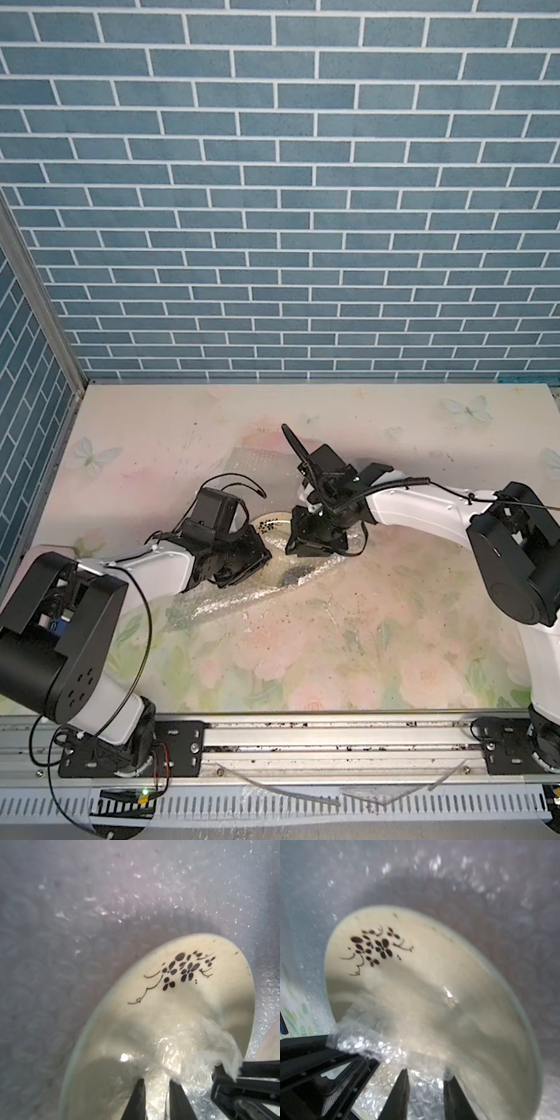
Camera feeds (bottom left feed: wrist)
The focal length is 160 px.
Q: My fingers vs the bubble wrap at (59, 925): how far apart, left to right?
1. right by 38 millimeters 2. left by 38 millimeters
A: 2. left by 38 millimeters
